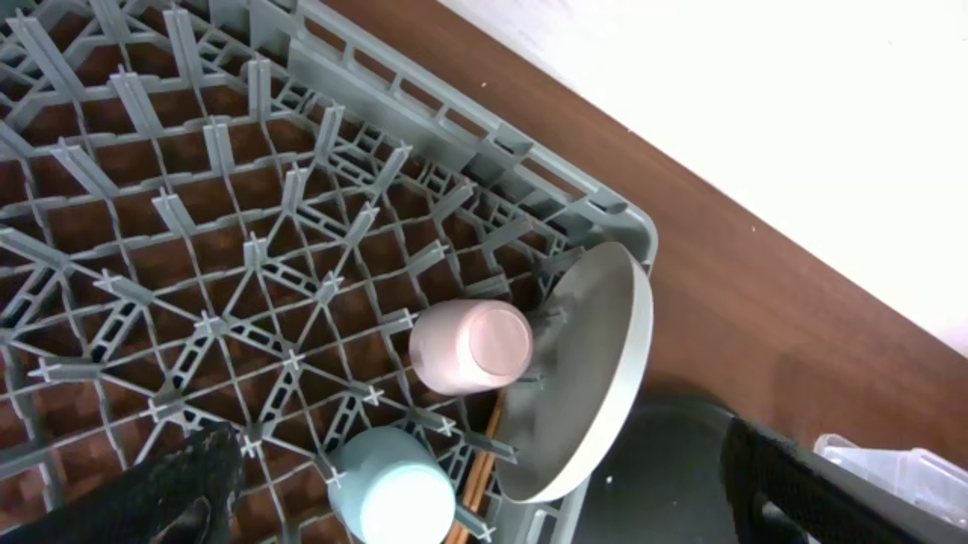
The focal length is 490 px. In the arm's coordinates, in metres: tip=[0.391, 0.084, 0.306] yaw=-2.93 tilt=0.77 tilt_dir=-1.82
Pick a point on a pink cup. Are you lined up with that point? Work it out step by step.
Pink cup: at (472, 333)
Going straight down, the gripper lands at: (325, 396)
Offset right in the image ≈ 0.081 m
Offset up in the image ≈ 0.043 m
Image right, in the arm's axes = (cos(yaw), sin(yaw)) = (cos(-2.93), sin(-2.93)) = (-0.978, -0.210)
Image up, in the arm's axes = (-sin(yaw), cos(yaw)) = (0.210, -0.978)
Move = offset right × image right + offset up × image up = 0.081 × (-0.978, -0.210) + 0.043 × (0.210, -0.978) = (-0.070, -0.059) m
Target = tip + move = (0.391, 0.084) + (-0.070, -0.059) = (0.321, 0.025) m
Distance to move = √((-0.070)² + (-0.059)²) = 0.092 m
Lined up (within 0.02 m)? 0.092 ≥ 0.02, so no
